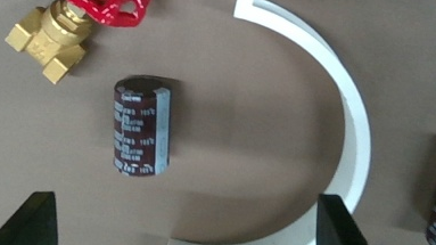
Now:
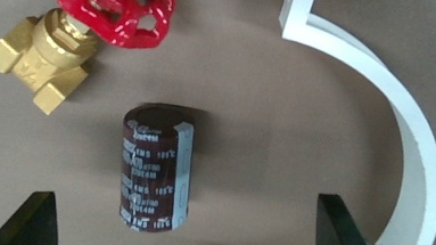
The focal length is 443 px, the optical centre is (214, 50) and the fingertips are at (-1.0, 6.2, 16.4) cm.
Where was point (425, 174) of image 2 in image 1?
[353, 126]
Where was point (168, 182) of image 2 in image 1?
[150, 135]
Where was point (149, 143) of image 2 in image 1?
[134, 102]
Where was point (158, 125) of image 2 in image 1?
[141, 89]
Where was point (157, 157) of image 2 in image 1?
[140, 114]
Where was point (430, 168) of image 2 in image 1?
[357, 120]
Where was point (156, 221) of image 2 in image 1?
[142, 167]
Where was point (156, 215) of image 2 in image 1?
[142, 162]
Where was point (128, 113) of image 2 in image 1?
[118, 82]
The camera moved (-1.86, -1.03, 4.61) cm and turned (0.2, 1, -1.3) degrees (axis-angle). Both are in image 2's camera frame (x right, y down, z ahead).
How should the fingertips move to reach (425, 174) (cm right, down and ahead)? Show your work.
Match in image 1: (353, 126)
Lens distortion: small
Corrected for the turn = (353, 126) rotated by (-0.2, -1, 1.3) degrees = (343, 130)
Disparity in x = 343 - 425 = -82 px
Pixels from centre = 343 - 214 = 129 px
Depth = (focal length × move right - pixels from centre × move ahead) / disparity = (443 × (-1.86) - 129 × 4.61) / (-82) = (-823.98 - 594.69) / (-82) = -1418.67 / (-82) = 17.3 cm
Right of the camera = (x - centre x) × depth / focal length = (425 - 214) × 17.3 / 443 = 8.2 cm
Down from the camera = (y - centre y) × depth / focal length = (174 - 50) × 17.3 / 443 = 4.8 cm
Offset = (right, down, depth) - fingertips = (8.2, 4.8, 17.3) - (-1.0, 6.2, 16.4) = (9.2, -1.4, 0.9) cm
Between the fingers? no
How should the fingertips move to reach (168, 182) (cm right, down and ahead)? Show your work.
Match in image 1: (150, 135)
Lens distortion: small
Corrected for the turn = (150, 135) rotated by (-0.2, -1, 1.3) degrees = (140, 135)
Disparity in y = 135 - 182 = -47 px
Pixels from centre = 135 - 50 = 85 px
Depth = (focal length × move down - pixels from centre × move ahead) / disparity = (443 × (-1.03) - 85 × 4.61) / (-47) = (-456.29 - 391.85) / (-47) = -848.14 / (-47) = 18.0 cm
Right of the camera = (x - centre x) × depth / focal length = (168 - 214) × 18.0 / 443 = -1.9 cm
Down from the camera = (y - centre y) × depth / focal length = (182 - 50) × 18.0 / 443 = 5.4 cm
Offset = (right, down, depth) - fingertips = (-1.9, 5.4, 18.0) - (-1.0, 6.2, 16.4) = (-0.9, -0.8, 1.6) cm
Between the fingers? no
